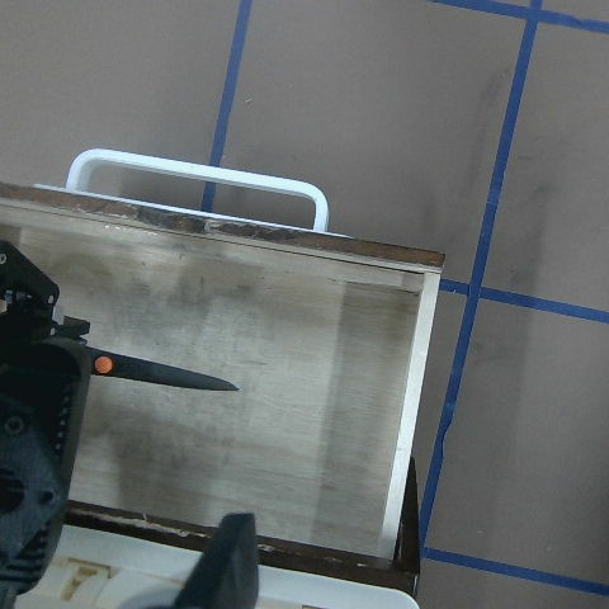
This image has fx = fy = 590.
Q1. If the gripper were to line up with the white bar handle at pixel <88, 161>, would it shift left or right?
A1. left

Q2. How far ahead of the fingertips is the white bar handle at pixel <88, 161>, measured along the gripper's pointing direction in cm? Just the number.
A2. 23.4

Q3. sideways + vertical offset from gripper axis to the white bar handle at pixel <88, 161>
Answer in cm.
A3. 20.8 to the left; 13.0 up

